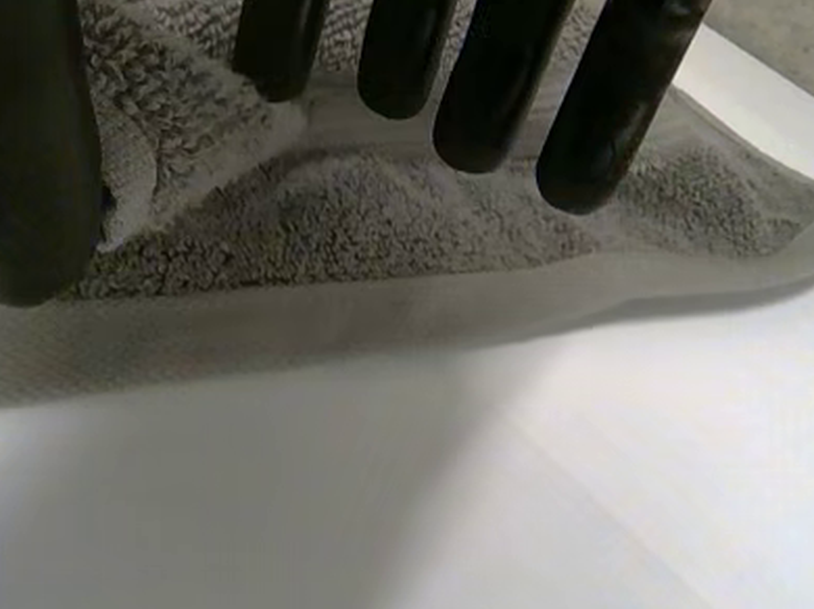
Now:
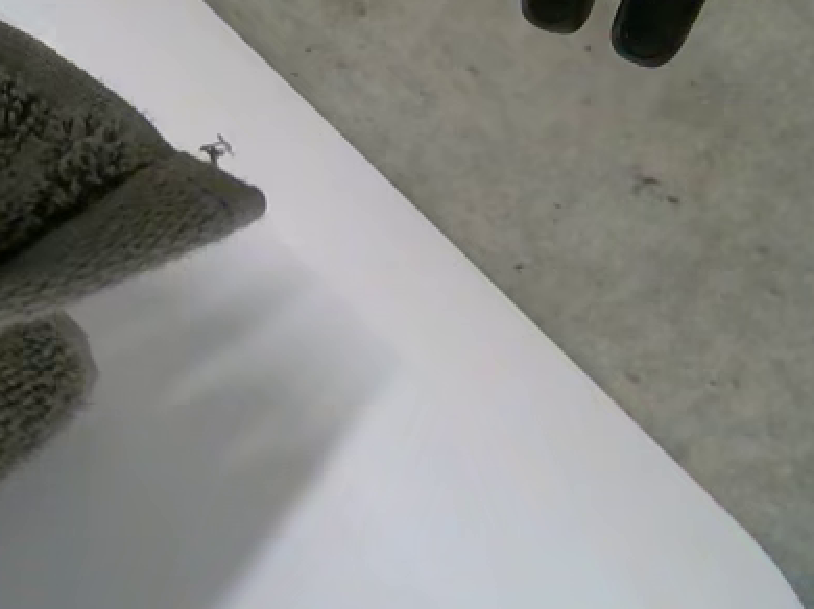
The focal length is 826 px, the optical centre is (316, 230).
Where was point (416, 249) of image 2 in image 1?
out of view
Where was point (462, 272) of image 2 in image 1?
out of view
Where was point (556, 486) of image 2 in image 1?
out of view
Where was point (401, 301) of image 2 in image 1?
out of view
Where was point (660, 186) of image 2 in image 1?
out of view
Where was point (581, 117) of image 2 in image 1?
out of view
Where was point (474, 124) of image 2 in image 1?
out of view
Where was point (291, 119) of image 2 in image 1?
[807, 111]
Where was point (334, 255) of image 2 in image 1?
out of view
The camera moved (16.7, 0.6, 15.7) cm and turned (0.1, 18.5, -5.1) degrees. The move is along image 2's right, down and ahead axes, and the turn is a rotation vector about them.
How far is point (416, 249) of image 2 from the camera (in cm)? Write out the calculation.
Match in image 1: out of view, so can't triangulate
Estimated depth ≈ 48.3 cm
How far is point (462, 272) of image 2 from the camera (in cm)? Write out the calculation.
Match in image 1: out of view, so can't triangulate
Estimated depth ≈ 50.0 cm
